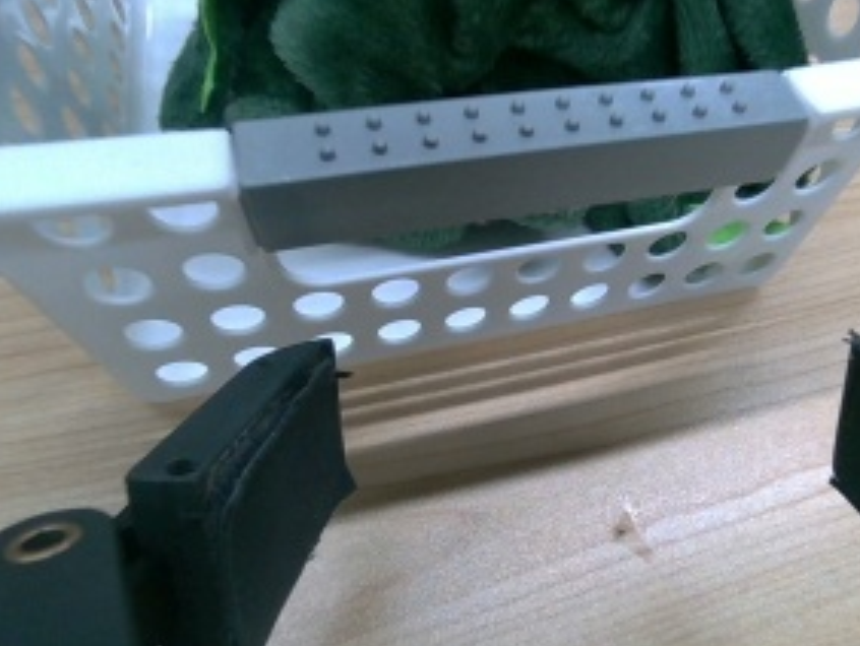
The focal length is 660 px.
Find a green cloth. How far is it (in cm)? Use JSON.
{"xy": [312, 41], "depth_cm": 13.0}
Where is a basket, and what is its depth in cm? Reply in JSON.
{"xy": [199, 269], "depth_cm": 10.8}
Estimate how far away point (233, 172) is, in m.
0.080
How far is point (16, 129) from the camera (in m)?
0.117
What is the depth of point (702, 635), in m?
0.127
